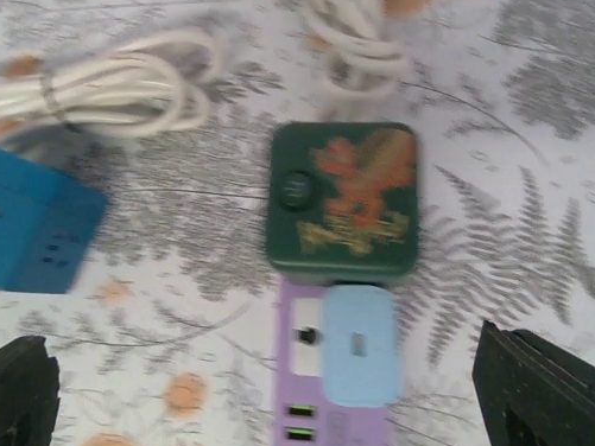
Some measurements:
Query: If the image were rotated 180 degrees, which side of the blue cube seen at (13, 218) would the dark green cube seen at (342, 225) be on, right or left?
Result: left
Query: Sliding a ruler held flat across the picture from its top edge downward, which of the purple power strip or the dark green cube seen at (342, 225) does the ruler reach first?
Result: the dark green cube
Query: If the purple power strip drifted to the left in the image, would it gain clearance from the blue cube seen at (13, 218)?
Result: no
